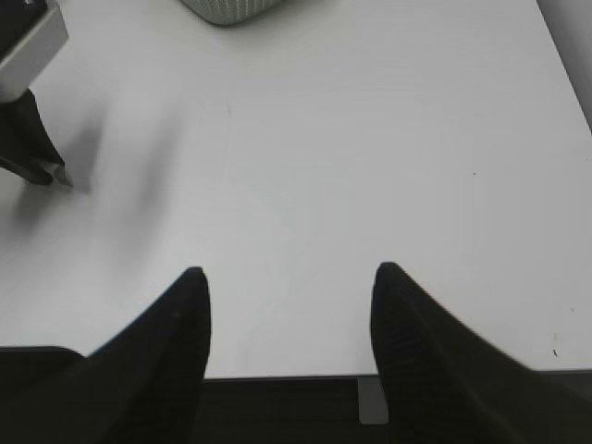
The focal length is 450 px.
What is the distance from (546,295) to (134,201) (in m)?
0.33

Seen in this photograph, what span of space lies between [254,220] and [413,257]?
0.426 feet

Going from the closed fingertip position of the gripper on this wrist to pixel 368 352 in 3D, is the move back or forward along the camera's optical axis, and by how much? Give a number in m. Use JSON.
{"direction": "forward", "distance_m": 0.200}

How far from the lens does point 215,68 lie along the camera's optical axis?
1.480ft

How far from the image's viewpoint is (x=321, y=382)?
1.050 feet

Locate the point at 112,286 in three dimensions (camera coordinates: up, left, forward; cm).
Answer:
(-6.2, 14.0, 34.5)

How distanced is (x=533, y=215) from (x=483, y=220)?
0.04 metres

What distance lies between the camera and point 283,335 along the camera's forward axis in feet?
1.07

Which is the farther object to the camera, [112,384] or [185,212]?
[185,212]

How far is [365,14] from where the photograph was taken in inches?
19.21

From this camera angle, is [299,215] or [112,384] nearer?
[112,384]

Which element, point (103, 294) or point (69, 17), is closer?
point (103, 294)

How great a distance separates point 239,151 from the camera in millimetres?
404

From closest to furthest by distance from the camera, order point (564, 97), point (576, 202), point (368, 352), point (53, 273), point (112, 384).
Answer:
point (112, 384) → point (368, 352) → point (53, 273) → point (576, 202) → point (564, 97)

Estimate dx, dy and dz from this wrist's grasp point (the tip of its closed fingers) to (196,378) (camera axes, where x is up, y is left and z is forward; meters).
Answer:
(-0.015, 0.022, -0.016)

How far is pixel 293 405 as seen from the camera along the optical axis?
0.31m

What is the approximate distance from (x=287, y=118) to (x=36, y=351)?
27.2cm

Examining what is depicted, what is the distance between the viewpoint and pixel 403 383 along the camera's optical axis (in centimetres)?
9.6

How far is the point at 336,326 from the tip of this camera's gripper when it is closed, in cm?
22.0

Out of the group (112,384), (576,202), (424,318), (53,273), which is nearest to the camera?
(112,384)

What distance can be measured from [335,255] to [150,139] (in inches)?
7.79

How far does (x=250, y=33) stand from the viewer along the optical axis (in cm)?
47.5

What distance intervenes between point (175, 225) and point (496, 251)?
0.26 metres

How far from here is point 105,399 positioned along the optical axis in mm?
66

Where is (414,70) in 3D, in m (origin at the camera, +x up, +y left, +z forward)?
(0.132, -0.115, 0.449)

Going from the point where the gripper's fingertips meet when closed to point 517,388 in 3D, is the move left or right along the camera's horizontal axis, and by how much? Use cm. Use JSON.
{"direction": "right", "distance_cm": 3.3}

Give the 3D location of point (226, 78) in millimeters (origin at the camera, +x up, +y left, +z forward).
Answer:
(124, 70, 445)
